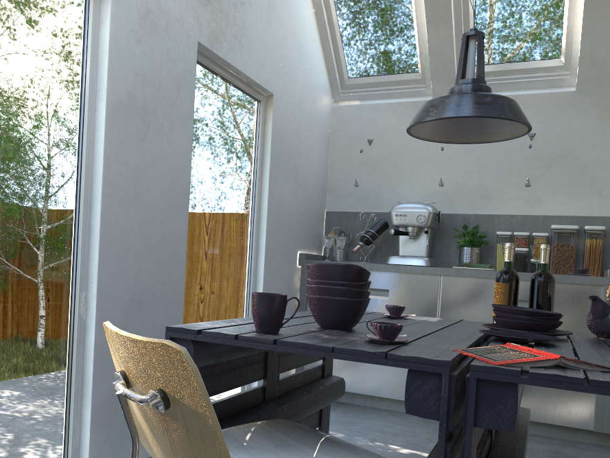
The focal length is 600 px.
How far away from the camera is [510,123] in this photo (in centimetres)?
238

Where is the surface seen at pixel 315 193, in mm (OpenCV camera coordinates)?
(80, -277, 4898)

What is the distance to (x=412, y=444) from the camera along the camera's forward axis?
3.48m

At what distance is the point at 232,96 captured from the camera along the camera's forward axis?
12.2 feet

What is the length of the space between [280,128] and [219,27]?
98cm

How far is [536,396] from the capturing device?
3952 millimetres

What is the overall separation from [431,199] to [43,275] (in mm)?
3279

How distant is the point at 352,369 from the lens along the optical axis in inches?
173

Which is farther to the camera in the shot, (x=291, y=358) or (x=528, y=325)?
(x=291, y=358)

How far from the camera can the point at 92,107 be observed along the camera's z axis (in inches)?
98.7

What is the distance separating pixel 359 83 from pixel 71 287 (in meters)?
3.39

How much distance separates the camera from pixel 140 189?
107 inches

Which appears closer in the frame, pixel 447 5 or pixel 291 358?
pixel 291 358

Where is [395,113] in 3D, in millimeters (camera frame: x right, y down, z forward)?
(722, -912, 5004)

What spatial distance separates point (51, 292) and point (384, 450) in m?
2.01

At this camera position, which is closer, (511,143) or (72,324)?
(72,324)

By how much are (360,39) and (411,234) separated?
160cm

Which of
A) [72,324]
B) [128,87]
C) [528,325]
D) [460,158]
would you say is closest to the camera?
[528,325]

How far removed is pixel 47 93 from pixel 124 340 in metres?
1.42

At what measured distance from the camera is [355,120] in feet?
16.8

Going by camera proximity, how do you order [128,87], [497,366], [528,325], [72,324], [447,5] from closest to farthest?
[497,366]
[528,325]
[72,324]
[128,87]
[447,5]

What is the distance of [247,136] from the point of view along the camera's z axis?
12.8 feet

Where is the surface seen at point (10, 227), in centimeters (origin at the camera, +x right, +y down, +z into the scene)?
(-109, -1, 213)
